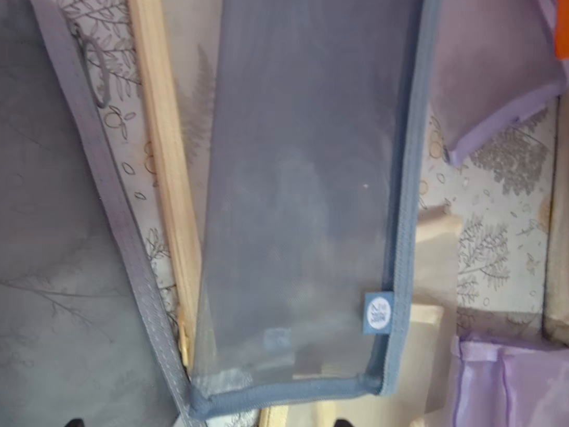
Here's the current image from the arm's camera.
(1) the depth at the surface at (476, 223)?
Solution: Somewhere near 275 millimetres.
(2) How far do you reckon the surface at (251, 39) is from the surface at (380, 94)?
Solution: approx 84 millimetres
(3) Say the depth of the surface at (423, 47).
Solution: Maybe 212 millimetres.
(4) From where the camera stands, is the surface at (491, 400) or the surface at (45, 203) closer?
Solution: The surface at (45, 203) sits closer.
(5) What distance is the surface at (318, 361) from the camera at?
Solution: 205 millimetres from the camera.
